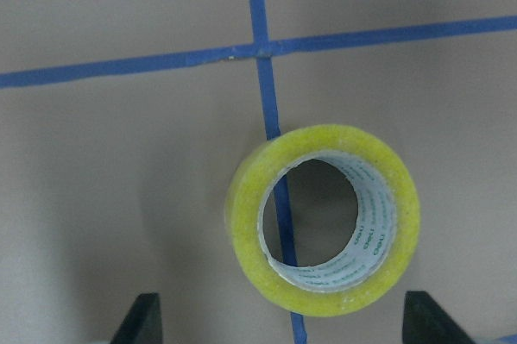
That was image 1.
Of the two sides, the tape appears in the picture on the right.
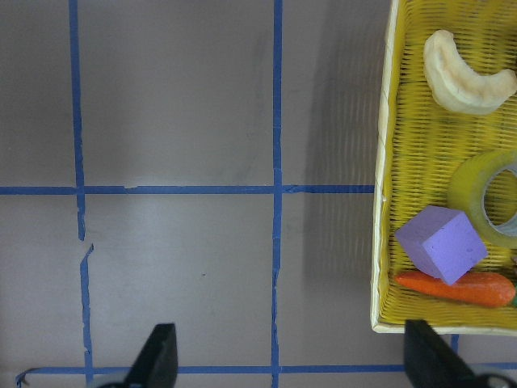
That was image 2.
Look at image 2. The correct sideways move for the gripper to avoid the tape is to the left.
